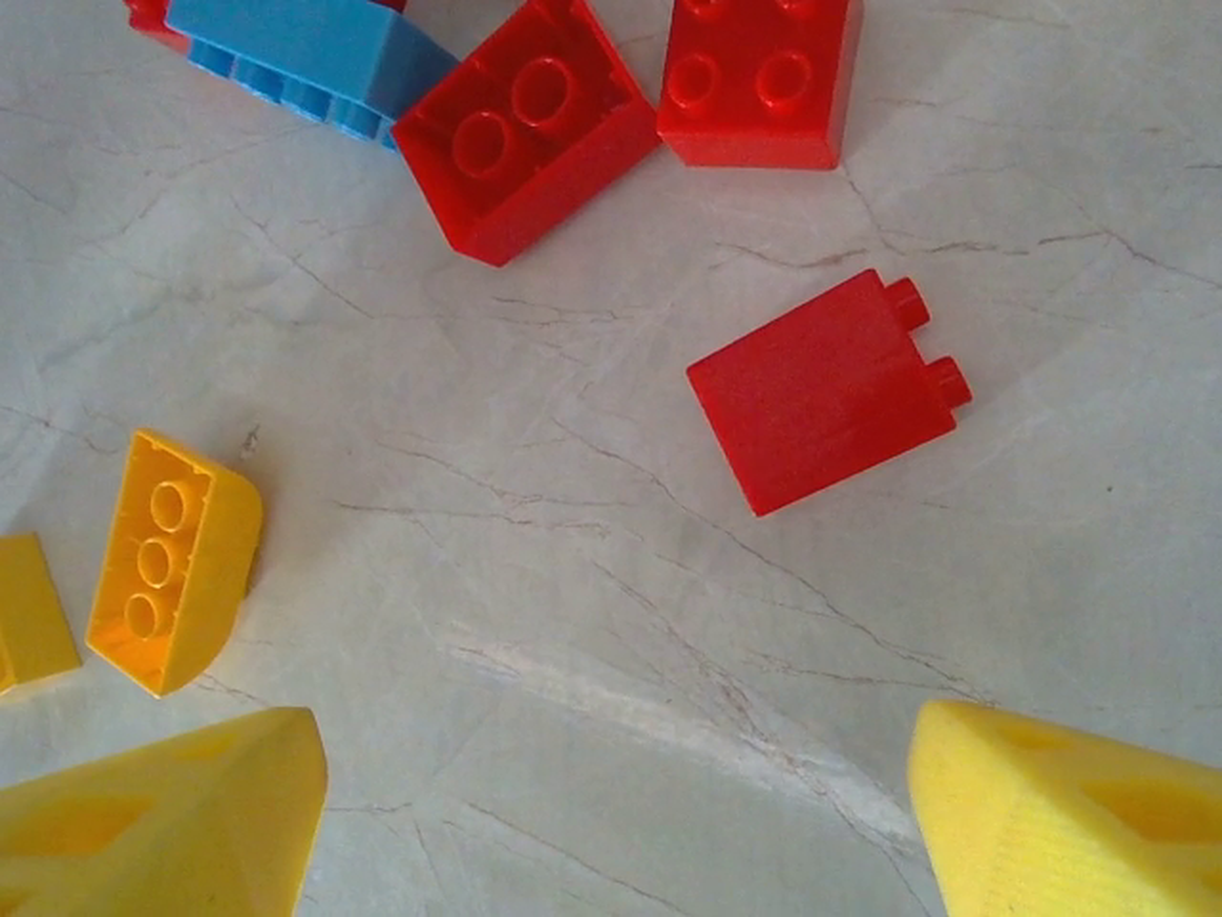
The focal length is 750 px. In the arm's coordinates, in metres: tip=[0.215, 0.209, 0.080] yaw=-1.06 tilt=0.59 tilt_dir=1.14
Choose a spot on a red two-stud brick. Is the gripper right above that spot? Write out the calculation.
Red two-stud brick: at (825, 392)
Going straight down, the gripper lands at: (734, 628)
Offset right in the image: about 0.021 m
Offset up in the image: about 0.047 m
Image right, in the arm's axes = (cos(yaw), sin(yaw)) = (cos(-1.06), sin(-1.06)) = (0.489, -0.872)
Image up, in the arm's axes = (-sin(yaw), cos(yaw)) = (0.872, 0.489)
Move = offset right * image right + offset up * image up = 0.021 * (0.489, -0.872) + 0.047 * (0.872, 0.489) = (0.051, 0.005) m
Target = tip + move = (0.215, 0.209) + (0.051, 0.005) = (0.266, 0.214) m
Distance to move = sqrt(0.051^2 + 0.005^2) = 0.051 m
Lined up (within 0.02 m)? 0.051 >= 0.02, so no
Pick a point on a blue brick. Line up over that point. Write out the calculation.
Blue brick: at (350, 65)
Going straight down, the gripper lands at: (734, 628)
Offset right in the image: about -0.069 m
Offset up in the image: about 0.117 m
Image right, in the arm's axes = (cos(yaw), sin(yaw)) = (cos(-1.06), sin(-1.06)) = (0.489, -0.872)
Image up, in the arm's axes = (-sin(yaw), cos(yaw)) = (0.872, 0.489)
Move = offset right * image right + offset up * image up = -0.069 * (0.489, -0.872) + 0.117 * (0.872, 0.489) = (0.068, 0.117) m
Target = tip + move = (0.215, 0.209) + (0.068, 0.117) = (0.283, 0.326) m
Distance to move = sqrt(0.068^2 + 0.117^2) = 0.135 m
Lined up before moving (within 0.02 m)? 0.135 >= 0.02, so no
